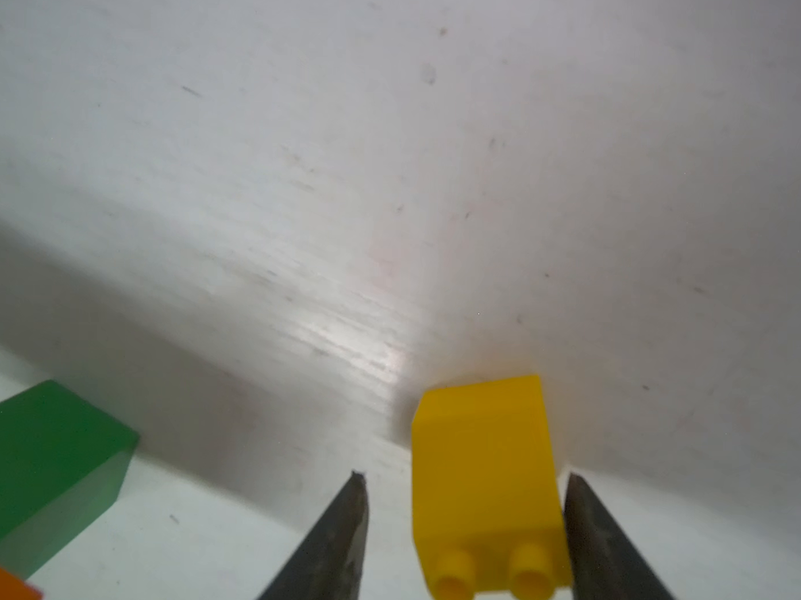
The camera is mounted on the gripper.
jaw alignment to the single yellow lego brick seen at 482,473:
Right by 0.005 meters and up by 0.018 meters.
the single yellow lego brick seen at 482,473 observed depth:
0.081 meters.
